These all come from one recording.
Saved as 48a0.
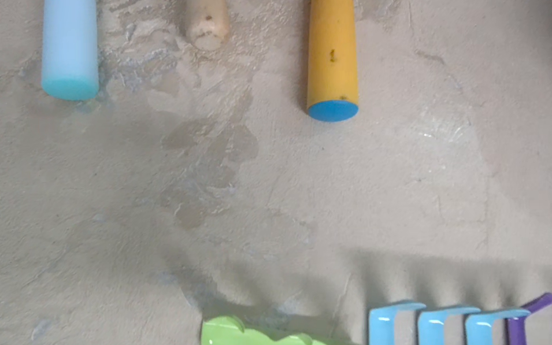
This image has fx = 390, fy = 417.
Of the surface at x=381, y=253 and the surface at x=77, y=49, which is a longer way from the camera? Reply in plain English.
Between the surface at x=381, y=253 and the surface at x=77, y=49, the more distant from the lens is the surface at x=381, y=253.

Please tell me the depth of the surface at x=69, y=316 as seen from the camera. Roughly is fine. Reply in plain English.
The depth at the surface at x=69, y=316 is 173 mm.

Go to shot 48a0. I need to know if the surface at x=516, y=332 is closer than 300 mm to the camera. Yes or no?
Yes.

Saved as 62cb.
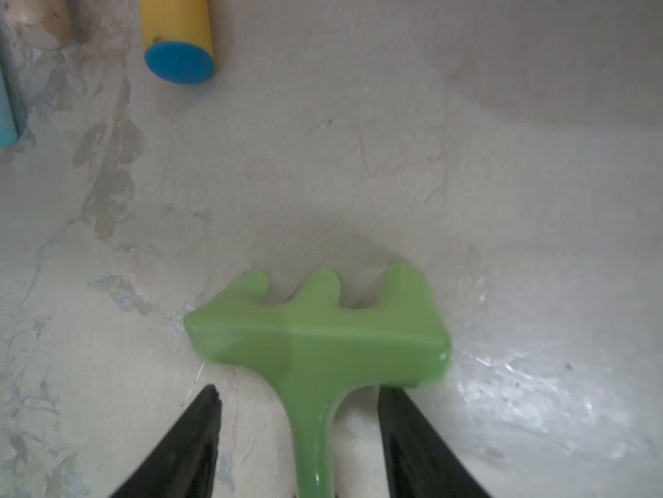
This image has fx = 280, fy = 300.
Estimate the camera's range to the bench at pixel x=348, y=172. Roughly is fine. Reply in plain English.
The camera sees the bench at pixel x=348, y=172 at a depth of 100 mm.

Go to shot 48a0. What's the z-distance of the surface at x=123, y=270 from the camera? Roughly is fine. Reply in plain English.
The depth at the surface at x=123, y=270 is 181 mm.

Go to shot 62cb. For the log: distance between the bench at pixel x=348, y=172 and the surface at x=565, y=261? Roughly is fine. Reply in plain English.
The real-world distance between the bench at pixel x=348, y=172 and the surface at x=565, y=261 is approximately 71 mm.

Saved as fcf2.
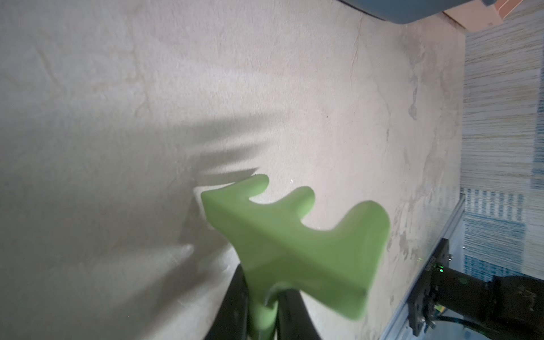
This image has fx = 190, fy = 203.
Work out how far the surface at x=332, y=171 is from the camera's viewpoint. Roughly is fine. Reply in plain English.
The distance from the camera to the surface at x=332, y=171 is 151 mm.

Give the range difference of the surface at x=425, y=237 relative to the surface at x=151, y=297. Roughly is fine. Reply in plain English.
The surface at x=425, y=237 is more remote from the camera than the surface at x=151, y=297 by 243 mm.

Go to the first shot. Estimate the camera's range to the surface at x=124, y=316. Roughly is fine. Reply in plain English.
In camera coordinates, the surface at x=124, y=316 has a depth of 177 mm.

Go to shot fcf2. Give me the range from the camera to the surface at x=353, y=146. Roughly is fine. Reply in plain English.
The depth at the surface at x=353, y=146 is 168 mm.

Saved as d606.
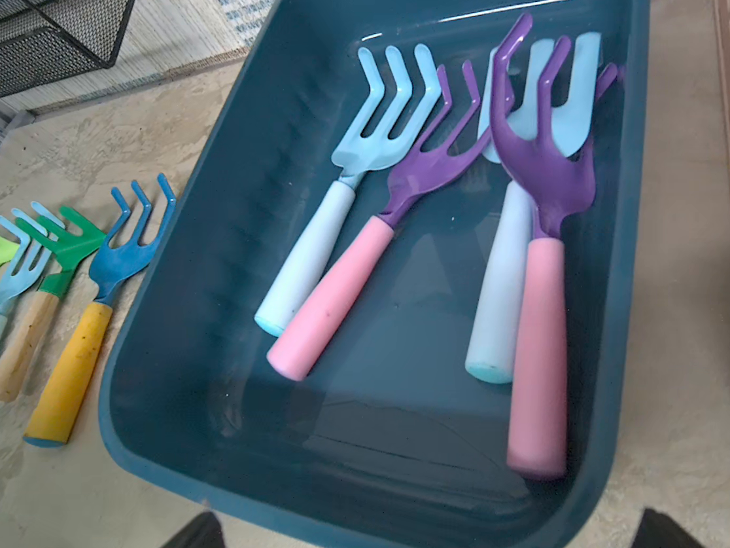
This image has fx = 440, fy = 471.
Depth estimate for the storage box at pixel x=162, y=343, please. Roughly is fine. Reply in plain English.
Relative to the camera, the storage box at pixel x=162, y=343 sits at a depth of 266 mm.

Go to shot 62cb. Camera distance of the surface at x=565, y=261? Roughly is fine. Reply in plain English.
The surface at x=565, y=261 appears at a camera distance of 91 mm.

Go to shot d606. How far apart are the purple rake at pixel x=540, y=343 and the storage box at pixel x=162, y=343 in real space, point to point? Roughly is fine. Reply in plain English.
Going straight from the purple rake at pixel x=540, y=343 to the storage box at pixel x=162, y=343 covers 206 mm.

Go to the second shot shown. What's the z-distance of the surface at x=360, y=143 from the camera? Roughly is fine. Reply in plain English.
Seen from the camera, the surface at x=360, y=143 lies at a depth of 99 mm.

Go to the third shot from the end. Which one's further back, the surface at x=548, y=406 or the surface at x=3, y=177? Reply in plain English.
In terms of distance to the camera, between the surface at x=548, y=406 and the surface at x=3, y=177 the larger belongs to the surface at x=3, y=177.

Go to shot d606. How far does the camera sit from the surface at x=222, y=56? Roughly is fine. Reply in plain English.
Seen from the camera, the surface at x=222, y=56 lies at a depth of 535 mm.

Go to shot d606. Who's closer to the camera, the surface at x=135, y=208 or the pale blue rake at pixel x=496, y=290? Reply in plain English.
Looking at the surface at x=135, y=208 and the pale blue rake at pixel x=496, y=290, what sits nearer the lens is the pale blue rake at pixel x=496, y=290.

